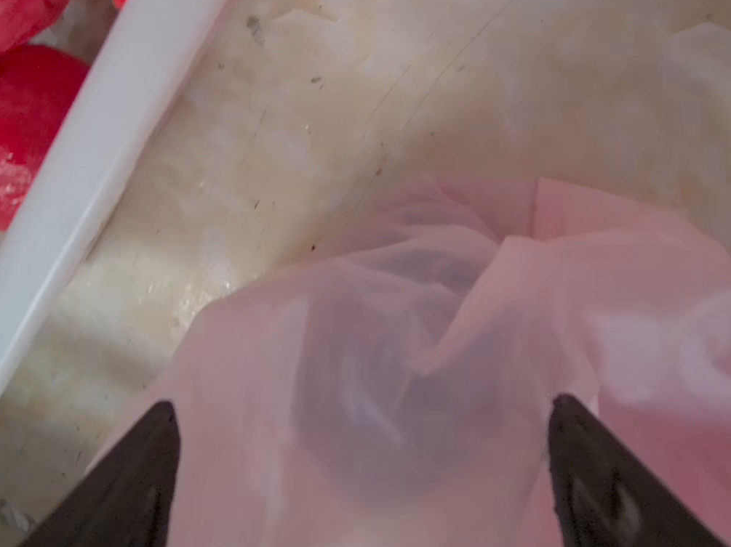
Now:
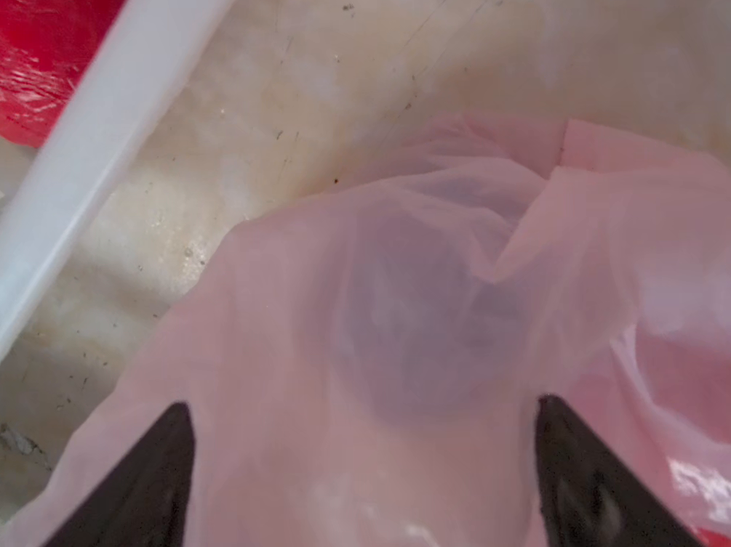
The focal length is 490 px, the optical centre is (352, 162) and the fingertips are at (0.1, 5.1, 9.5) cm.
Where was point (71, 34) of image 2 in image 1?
[43, 130]
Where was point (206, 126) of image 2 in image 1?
[187, 199]
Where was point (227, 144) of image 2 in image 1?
[207, 215]
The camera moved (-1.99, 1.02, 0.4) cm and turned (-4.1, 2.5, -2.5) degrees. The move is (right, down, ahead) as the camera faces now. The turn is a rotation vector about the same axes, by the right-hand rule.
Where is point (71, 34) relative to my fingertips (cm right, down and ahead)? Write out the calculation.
In image 1: (43, 130)
Lens distortion: small
Corrected for the turn = (43, 130) rotated by (4.1, -2.5, 2.5) degrees = (12, 79)
Parallax in x = 12 - 71 = -59 px
Pixels from centre = 12 - 352 = -340 px
Depth = (focal length * move right - pixels from centre * move ahead) / parallax = (490 * (-1.99) - (-340) * 0.4) / (-59) = (-975.1 - (-136)) / (-59) = -839.1 / (-59) = 14.2 cm
Right of the camera ~ -8.2 cm
Down from the camera ~ -3.5 cm
Offset = (right, down, depth) - fingertips = (-8.2, -3.5, 14.2) - (0.1, 5.1, 9.5) = (-8.3, -8.6, 4.7) cm
Would the fingertips close on that exact spot? no
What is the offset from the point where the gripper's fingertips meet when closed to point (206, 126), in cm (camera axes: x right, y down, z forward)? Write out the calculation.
In image 1: (187, 199)
Lens distortion: small
Corrected for the turn = (187, 199) rotated by (4.1, -2.5, 2.5) degrees = (163, 156)
Parallax in x = 163 - 206 = -43 px
Pixels from centre = 163 - 352 = -189 px
Depth = (focal length * move right - pixels from centre * move ahead) / parallax = (490 * (-1.99) - (-189) * 0.4) / (-43) = (-975.1 - (-75.6)) / (-43) = -899.5 / (-43) = 20.9 cm
Right of the camera = (x - centre x) * depth / focal length = (206 - 352) * 20.9 / 490 = -6.2 cm
Down from the camera = (y - centre y) * depth / focal length = (126 - 162) * 20.9 / 490 = -1.5 cm
Offset = (right, down, depth) - fingertips = (-6.2, -1.5, 20.9) - (0.1, 5.1, 9.5) = (-6.3, -6.6, 11.4) cm
Would the fingertips close on that exact spot? no
